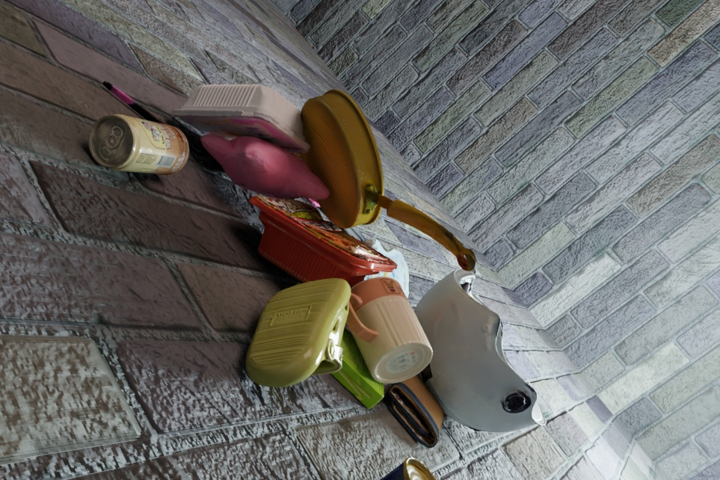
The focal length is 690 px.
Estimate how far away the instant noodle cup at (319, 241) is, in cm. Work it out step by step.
Edges: (249, 200), (365, 278)
Physical span ≈ 18.5 cm
Span in pixels = √((365 − 249)² + (278 − 200)²) = 140 px
Distance from the camera = focal length × physical span ÷ span in pixels = 690 × 18.5 ÷ 140 = 91.2 cm
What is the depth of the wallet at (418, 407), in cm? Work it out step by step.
Edges: (389, 384), (434, 446)
Physical span ≈ 10.0 cm
Span in pixels = √((434 − 389)² + (446 − 384)²) = 77 px
Distance from the camera = focal length × physical span ÷ span in pixels = 690 × 10.0 ÷ 77 = 89.6 cm
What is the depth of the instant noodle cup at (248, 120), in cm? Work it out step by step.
Edges: (172, 114), (309, 145)
Physical span ≈ 20.1 cm
Span in pixels = √((309 − 172)² + (145 − 114)²) = 140 px
Distance from the camera = focal length × physical span ÷ span in pixels = 690 × 20.1 ÷ 140 = 99.1 cm
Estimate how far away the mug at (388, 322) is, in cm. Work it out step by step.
Edges: (361, 281), (409, 378)
Physical span ≈ 13.0 cm
Span in pixels = √((409 − 361)² + (378 − 281)²) = 108 px
Distance from the camera = focal length × physical span ÷ span in pixels = 690 × 13.0 ÷ 108 = 83.1 cm
